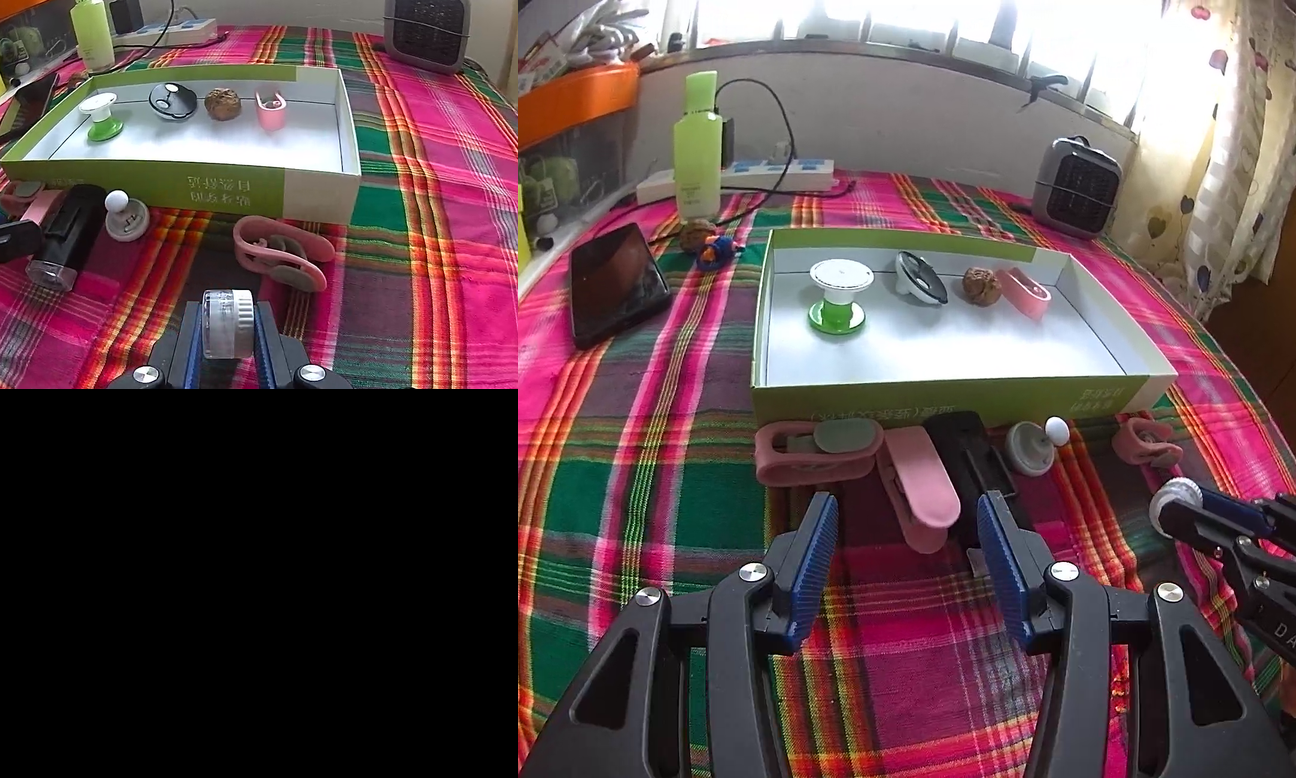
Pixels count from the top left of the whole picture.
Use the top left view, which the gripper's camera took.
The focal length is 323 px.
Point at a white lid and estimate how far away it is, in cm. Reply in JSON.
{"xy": [227, 323], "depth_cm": 11.0}
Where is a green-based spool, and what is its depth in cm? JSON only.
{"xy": [101, 119], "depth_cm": 24.6}
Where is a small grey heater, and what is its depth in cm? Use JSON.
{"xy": [428, 22], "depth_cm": 27.7}
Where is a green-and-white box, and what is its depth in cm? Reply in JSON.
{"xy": [268, 189], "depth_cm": 16.1}
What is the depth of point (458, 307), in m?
0.125
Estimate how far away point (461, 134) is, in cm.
22.1
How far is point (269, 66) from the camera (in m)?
0.244
